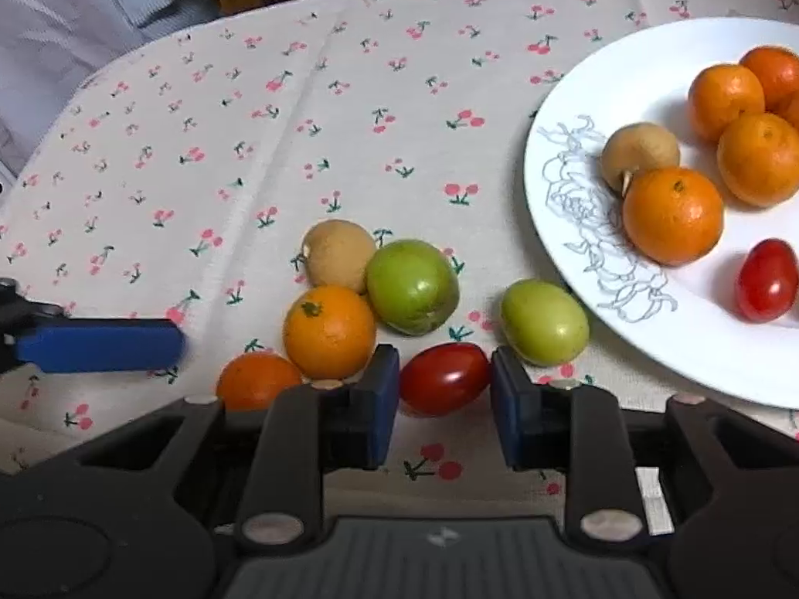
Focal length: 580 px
> Turning the camera which way, right or left, would fail to move the brown round fruit at (635,148) toward the centre of the frame?
Left
> Which way should I push the brown round fruit at (635,148) to get it closer to the green fruit at (412,281): left or right, from the camera's view?
Left
> In a list sorted by decreasing x-coordinate, would an object exactly at the image centre come after or before the white plate at (794,361)?
After
> Which half of the photo should I crop off to remove the part of the white plate at (794,361), right or left?
Right
